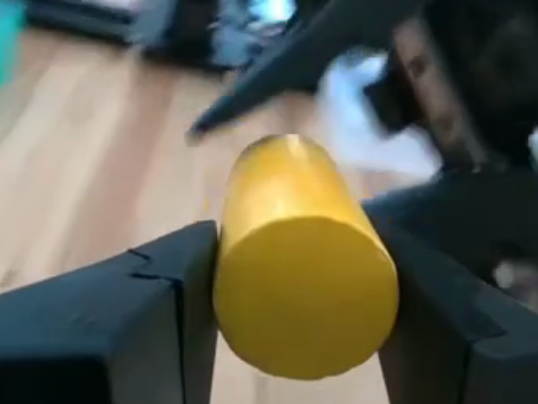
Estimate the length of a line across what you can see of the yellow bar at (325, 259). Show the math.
Actual span ≈ 2.8 cm
Edges: (220, 248), (393, 267)
Apparent span = sqrt((393 - 220)^2 + (267 - 248)^2) = 174 px
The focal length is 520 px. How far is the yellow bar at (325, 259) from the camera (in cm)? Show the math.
Distance = focal length * actual span / apparent span = 520 * 2.8 / 174 = 8.4 cm
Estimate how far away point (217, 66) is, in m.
0.542
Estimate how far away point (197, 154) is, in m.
0.438
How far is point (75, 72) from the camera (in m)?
0.495
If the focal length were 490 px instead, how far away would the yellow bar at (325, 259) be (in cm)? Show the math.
Distance = focal length * actual span / apparent span = 490 * 2.8 / 174 = 7.9 cm
